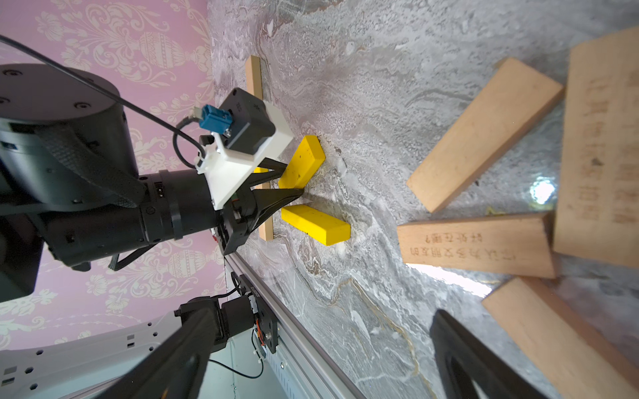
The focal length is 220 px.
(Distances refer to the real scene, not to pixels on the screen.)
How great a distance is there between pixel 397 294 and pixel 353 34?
20.2cm

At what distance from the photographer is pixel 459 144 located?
118 millimetres

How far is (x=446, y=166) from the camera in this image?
124 mm

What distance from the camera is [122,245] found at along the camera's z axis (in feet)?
0.57

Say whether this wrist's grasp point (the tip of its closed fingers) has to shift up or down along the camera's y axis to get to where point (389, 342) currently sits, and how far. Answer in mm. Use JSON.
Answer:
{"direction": "down", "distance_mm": 66}

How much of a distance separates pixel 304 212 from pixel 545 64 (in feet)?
0.66

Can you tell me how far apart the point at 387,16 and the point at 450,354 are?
0.19m

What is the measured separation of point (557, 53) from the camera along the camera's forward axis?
0.10m

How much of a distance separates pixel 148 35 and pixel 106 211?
632mm

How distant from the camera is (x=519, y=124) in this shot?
0.10 meters

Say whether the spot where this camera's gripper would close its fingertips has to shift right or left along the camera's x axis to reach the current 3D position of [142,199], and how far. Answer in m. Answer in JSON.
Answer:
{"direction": "left", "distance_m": 0.133}

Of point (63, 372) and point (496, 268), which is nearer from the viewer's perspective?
point (496, 268)

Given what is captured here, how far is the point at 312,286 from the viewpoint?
11.26 inches

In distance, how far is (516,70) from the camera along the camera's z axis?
3.79 inches

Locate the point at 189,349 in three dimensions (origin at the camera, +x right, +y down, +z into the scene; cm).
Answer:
(-4.6, 5.1, 8.0)

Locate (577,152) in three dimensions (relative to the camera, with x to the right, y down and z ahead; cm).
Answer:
(9.8, -1.5, 8.4)

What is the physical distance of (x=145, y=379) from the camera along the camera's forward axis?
0.201ft

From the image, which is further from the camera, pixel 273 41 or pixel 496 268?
pixel 273 41

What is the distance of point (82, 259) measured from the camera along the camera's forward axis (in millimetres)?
162

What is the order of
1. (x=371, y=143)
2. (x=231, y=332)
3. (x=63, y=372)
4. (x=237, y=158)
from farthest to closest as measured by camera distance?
(x=231, y=332) > (x=63, y=372) > (x=371, y=143) > (x=237, y=158)

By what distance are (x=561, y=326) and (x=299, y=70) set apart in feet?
0.91

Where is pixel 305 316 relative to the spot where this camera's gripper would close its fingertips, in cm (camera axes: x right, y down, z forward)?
(-1.9, 10.6, 21.6)

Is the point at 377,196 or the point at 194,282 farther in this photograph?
the point at 194,282

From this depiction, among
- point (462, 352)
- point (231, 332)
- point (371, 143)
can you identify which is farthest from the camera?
point (231, 332)

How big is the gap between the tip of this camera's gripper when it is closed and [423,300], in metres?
0.10

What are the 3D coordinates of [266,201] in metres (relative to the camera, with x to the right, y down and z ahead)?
(-0.052, 0.005, 0.222)

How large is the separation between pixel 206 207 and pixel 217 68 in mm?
490
